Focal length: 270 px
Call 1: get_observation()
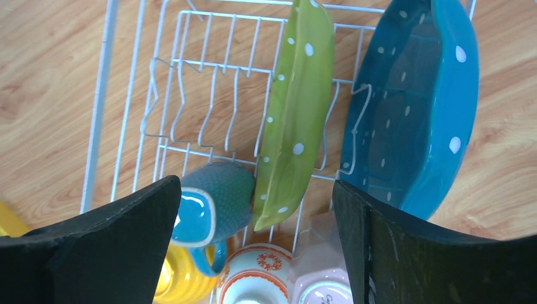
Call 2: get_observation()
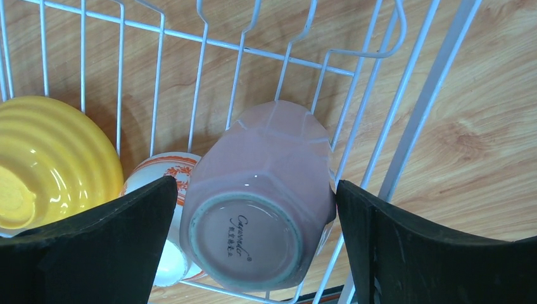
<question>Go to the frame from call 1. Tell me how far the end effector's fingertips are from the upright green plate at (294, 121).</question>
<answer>Measured at the fingertips, my distance to the upright green plate at (294, 121) is 4.0 cm.</answer>
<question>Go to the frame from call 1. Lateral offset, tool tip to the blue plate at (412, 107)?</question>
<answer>The left/right displacement of the blue plate at (412, 107) relative to the tool tip is 10.2 cm to the right.</answer>
